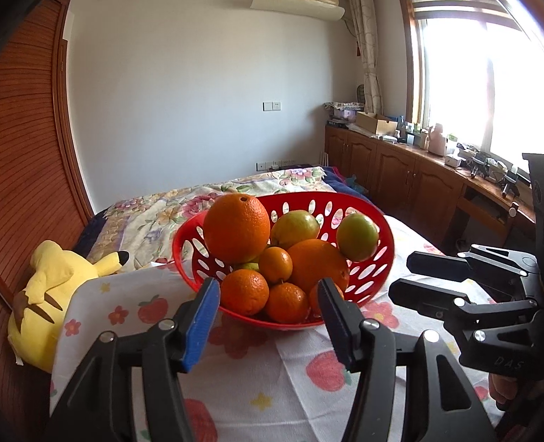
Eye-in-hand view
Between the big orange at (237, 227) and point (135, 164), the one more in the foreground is the big orange at (237, 227).
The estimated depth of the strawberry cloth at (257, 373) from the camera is 7.1 inches.
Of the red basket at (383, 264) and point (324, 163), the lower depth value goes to the red basket at (383, 264).
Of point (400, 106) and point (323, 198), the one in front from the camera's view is point (323, 198).
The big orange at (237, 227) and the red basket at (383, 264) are 6.2 inches apart.
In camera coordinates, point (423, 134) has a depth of 50.1 inches.
